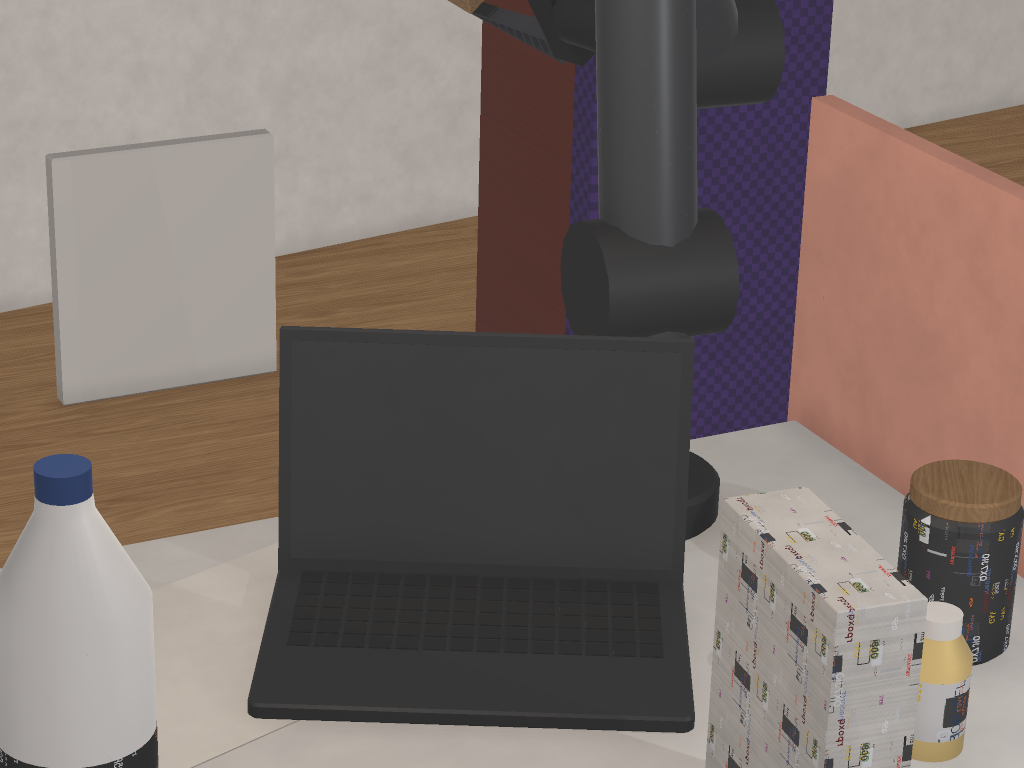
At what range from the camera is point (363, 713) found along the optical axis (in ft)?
5.401

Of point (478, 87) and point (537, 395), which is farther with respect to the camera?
point (478, 87)

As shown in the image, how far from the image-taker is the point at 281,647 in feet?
5.634

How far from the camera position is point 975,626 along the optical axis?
1.725 metres

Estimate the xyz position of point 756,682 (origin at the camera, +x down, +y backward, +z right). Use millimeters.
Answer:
(179, -1475, 146)

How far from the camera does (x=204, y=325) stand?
4362 millimetres

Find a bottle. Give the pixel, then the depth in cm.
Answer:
[942,686], 160.3 cm

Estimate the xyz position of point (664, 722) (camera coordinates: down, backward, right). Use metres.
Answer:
(0.226, -1.644, 0.102)

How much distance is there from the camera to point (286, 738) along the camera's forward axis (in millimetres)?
1631

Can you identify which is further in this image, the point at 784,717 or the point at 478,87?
the point at 478,87

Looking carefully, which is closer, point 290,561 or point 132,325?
point 290,561

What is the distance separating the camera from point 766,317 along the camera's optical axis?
3.679 metres

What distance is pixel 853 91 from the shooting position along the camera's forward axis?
19.090ft

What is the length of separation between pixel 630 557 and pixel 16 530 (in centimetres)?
221.0

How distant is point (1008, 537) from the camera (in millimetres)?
1707

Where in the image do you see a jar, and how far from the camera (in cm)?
(965,546), 170.0 cm

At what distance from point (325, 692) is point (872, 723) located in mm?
423

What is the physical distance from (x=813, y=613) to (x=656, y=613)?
39.3 centimetres

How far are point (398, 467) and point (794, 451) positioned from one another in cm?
41.9
